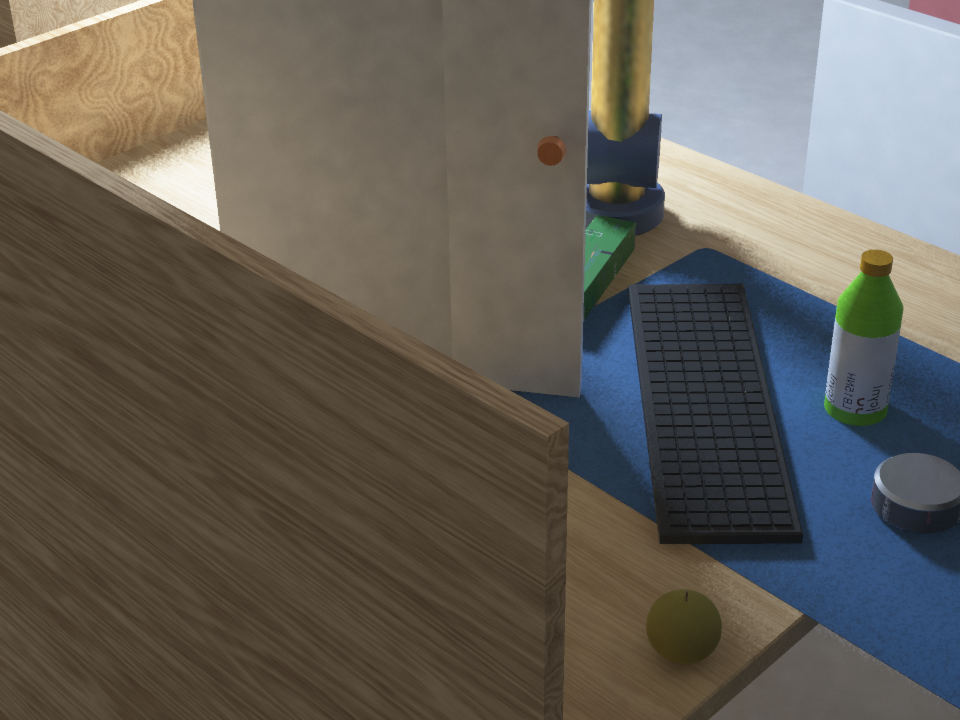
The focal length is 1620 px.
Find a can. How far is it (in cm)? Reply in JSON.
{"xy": [917, 493], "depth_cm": 148.2}
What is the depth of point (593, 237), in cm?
187.1
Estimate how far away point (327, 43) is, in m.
1.49
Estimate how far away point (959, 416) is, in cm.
163.8
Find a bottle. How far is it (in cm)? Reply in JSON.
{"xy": [864, 344], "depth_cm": 157.3}
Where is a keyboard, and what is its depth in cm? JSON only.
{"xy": [709, 418], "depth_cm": 161.2}
